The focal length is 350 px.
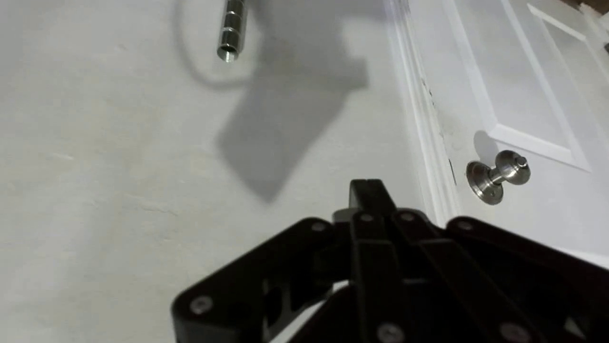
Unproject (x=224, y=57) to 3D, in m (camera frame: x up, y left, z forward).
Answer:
(0.130, 0.093, 0.394)

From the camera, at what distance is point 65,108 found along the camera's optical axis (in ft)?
0.986

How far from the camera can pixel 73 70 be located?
0.317 metres

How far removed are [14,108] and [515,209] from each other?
60.7cm

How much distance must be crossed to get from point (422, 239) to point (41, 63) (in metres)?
0.355

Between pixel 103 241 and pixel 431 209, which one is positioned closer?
pixel 103 241

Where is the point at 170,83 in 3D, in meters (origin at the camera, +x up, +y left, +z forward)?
(0.091, 0.138, 0.355)

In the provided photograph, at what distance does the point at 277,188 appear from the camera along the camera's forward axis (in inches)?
14.06

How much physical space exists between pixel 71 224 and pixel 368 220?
248 mm

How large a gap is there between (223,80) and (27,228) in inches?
8.78

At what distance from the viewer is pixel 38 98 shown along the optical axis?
0.294 metres

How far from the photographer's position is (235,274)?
9.8 centimetres

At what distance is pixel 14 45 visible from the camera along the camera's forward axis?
0.304m

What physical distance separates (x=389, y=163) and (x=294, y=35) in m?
0.209

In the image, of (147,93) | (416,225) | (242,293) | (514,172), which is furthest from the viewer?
(514,172)

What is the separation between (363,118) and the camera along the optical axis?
0.451 m

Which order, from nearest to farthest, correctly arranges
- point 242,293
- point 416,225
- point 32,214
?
point 242,293 < point 416,225 < point 32,214

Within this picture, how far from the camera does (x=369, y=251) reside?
10.1cm

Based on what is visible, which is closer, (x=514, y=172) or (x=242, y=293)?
(x=242, y=293)

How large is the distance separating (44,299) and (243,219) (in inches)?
6.16

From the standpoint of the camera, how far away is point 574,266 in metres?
0.101

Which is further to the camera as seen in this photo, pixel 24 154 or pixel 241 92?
pixel 241 92

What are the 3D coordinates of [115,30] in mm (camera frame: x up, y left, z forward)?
(144, 193, 353)
